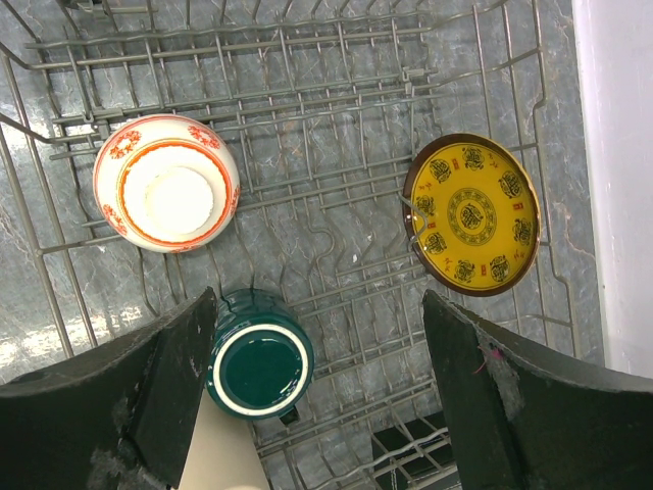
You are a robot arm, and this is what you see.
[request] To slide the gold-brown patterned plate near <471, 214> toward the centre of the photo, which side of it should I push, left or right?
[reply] right
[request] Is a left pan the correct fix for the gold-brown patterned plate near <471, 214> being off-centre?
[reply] no
